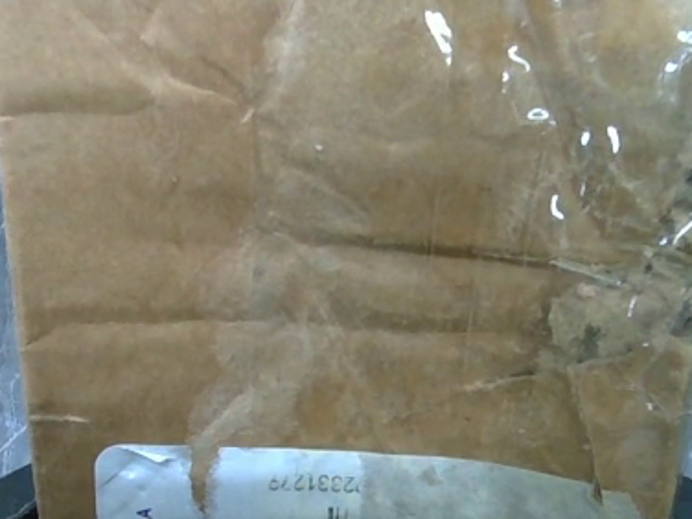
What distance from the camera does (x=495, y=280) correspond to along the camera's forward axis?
0.067m

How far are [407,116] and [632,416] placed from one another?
0.037 metres

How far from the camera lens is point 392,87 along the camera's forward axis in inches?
2.48

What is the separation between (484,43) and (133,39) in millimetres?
30

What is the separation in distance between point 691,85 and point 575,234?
0.052 feet

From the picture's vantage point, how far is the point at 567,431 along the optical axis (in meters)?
0.071

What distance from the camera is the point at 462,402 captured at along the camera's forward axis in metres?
0.071

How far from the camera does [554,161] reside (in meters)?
0.065

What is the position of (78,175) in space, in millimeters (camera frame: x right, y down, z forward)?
(-24, -7, 65)

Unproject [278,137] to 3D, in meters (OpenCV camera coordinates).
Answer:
(-0.006, -0.011, 0.064)

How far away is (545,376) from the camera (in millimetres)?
70

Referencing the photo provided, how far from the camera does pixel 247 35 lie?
0.062m

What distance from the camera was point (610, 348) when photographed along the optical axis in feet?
0.226

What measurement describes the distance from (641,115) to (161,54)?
0.042 m

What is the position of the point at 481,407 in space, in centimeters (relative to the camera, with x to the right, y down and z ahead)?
(1.3, 1.5, 7.1)

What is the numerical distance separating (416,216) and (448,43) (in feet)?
0.049

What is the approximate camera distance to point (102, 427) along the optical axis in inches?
2.83

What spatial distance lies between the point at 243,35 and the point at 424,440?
42mm
